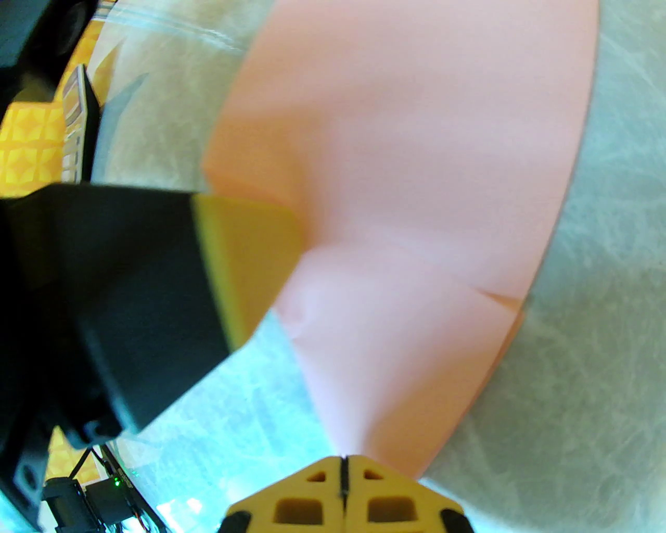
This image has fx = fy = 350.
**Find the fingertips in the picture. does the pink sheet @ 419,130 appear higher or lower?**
higher

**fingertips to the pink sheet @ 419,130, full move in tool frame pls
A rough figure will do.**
right 2 cm, up 8 cm and forward 3 cm

